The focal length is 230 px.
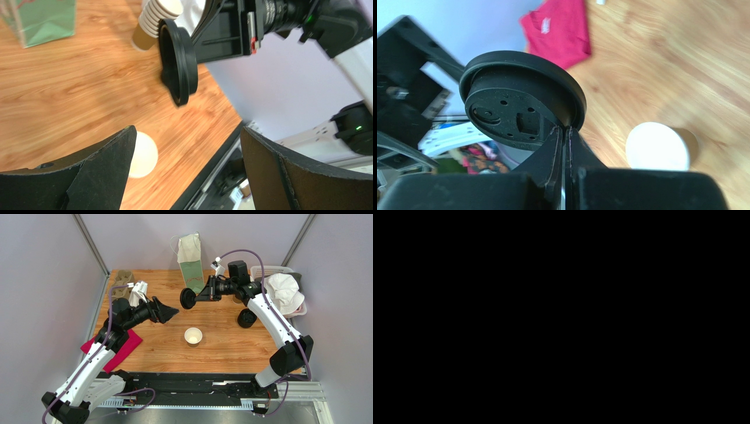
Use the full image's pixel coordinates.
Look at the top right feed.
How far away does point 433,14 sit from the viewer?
0.619 metres

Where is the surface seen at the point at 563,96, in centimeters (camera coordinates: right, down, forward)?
(0.0, -0.5, 13.9)

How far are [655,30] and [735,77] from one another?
0.155m

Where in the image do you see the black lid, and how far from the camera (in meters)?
(521, 101), 0.132 meters

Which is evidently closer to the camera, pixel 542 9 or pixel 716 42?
pixel 716 42

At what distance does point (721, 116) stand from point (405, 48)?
0.420m

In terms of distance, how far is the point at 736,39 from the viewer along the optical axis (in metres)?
0.319

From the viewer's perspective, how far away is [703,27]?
350 mm

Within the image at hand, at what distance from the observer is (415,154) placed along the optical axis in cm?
19.2

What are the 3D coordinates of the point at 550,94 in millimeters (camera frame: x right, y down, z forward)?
(-8, -6, 134)

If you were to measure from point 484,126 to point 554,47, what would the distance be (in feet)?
1.587

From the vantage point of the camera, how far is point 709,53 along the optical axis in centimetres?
34.5

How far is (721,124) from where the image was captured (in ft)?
1.091

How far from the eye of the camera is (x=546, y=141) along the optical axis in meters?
0.114

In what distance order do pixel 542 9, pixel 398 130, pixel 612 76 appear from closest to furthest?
pixel 398 130 → pixel 612 76 → pixel 542 9

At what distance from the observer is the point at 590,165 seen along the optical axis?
0.273ft

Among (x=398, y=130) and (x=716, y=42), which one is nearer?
(x=398, y=130)

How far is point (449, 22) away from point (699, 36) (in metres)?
0.637
